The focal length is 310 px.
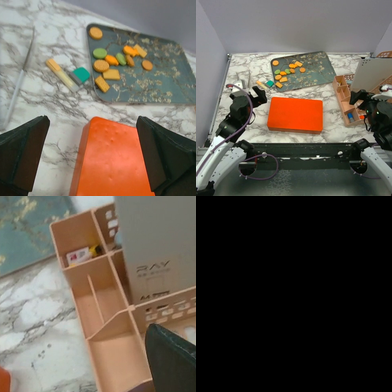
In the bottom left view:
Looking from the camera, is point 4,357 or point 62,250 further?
point 62,250

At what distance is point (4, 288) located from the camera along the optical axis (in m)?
0.502

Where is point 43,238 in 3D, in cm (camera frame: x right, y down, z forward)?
(-9.4, -9.7, 53.1)

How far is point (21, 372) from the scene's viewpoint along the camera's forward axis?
429mm

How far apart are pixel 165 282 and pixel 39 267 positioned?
0.215 meters

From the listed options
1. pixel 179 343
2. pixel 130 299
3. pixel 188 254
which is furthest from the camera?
pixel 130 299

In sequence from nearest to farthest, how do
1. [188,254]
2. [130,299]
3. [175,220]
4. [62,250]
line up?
[175,220], [188,254], [130,299], [62,250]

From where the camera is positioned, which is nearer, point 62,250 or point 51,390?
point 51,390

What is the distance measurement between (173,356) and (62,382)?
325mm

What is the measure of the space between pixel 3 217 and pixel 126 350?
1.155ft

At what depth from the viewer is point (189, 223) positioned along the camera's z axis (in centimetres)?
33.5

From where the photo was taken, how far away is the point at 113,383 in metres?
0.379

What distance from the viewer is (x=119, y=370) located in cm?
38.5

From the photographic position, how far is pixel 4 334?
0.461m

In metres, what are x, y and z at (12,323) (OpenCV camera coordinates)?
(-0.133, 0.046, 0.468)

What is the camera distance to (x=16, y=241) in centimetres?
53.7

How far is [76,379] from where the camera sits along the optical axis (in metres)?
0.413

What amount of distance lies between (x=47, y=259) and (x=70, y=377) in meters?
0.201

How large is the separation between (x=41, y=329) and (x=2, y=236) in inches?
7.97

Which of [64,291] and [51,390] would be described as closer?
[51,390]

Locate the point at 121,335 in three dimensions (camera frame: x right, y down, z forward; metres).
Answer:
(0.029, 0.053, 0.402)

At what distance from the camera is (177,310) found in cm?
39.2
